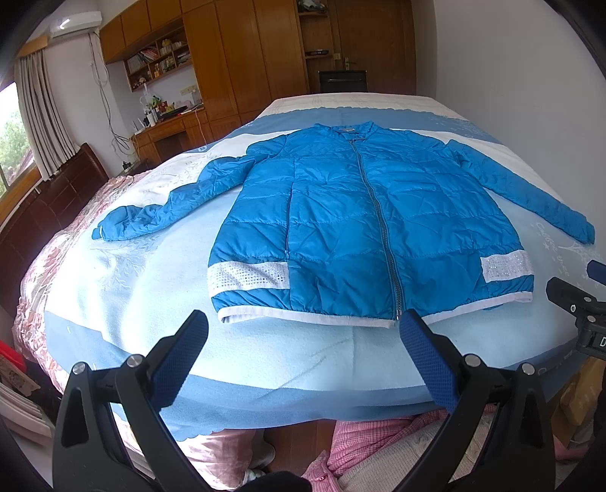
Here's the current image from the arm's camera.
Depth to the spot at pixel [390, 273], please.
The depth is 0.24 m.
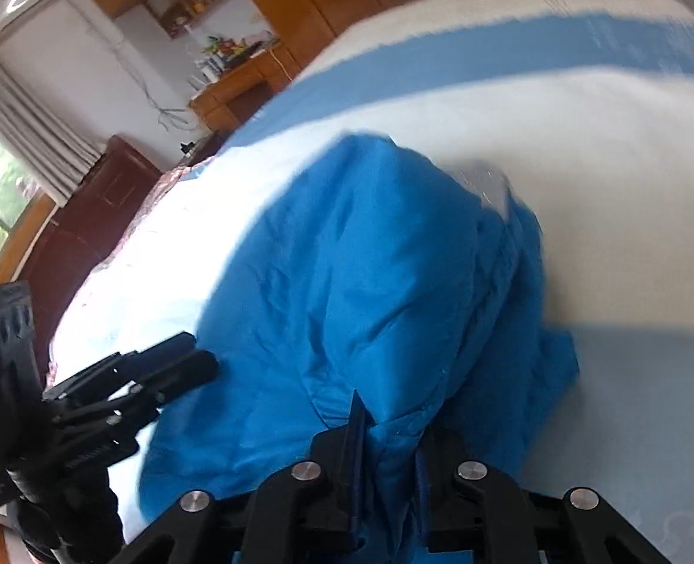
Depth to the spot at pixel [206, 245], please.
The depth is 0.53 m.
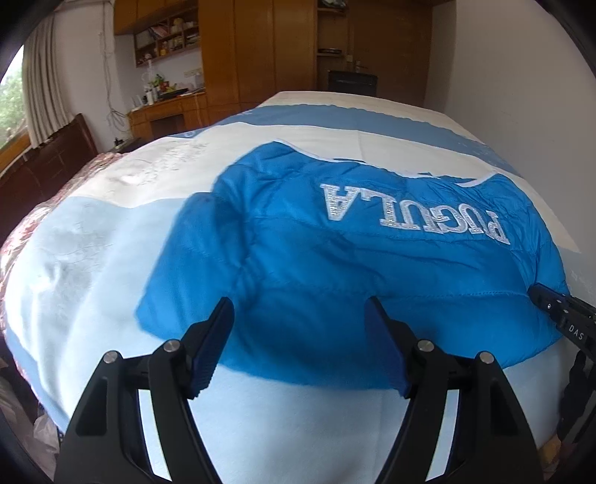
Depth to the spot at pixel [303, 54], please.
The depth is 1.50 m.
